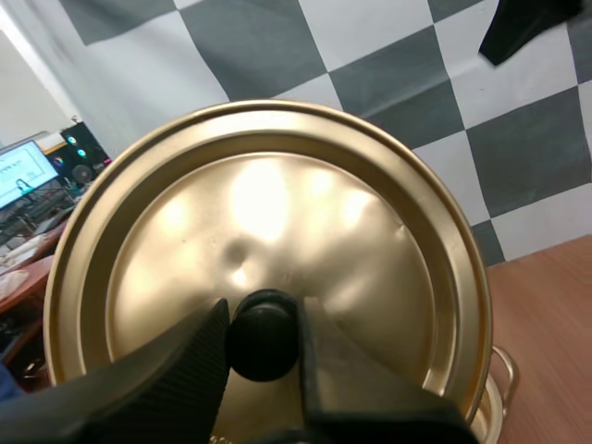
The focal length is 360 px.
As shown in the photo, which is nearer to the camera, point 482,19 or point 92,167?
point 482,19

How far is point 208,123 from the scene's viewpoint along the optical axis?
0.151 m

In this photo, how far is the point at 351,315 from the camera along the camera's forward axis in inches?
5.81

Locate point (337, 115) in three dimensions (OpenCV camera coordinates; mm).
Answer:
(14, -44, 150)

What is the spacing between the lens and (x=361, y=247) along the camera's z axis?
0.497 ft

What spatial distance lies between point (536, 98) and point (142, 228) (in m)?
0.570

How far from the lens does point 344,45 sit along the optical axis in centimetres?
50.6

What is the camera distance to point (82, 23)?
0.502 metres

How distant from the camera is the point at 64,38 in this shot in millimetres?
511

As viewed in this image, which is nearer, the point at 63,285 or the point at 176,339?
the point at 176,339

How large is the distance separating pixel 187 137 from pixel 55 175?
4.173 metres

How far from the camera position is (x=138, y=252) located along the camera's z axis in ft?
0.502

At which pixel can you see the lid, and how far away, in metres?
(269, 240), 0.151 metres

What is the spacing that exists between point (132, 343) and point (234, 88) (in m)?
0.459

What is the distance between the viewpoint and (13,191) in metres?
3.243

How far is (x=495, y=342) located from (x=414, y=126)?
0.329 meters

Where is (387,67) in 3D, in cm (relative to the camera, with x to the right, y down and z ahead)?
(12.1, -22.0, 51.4)

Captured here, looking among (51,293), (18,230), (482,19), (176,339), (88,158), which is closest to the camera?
(176,339)
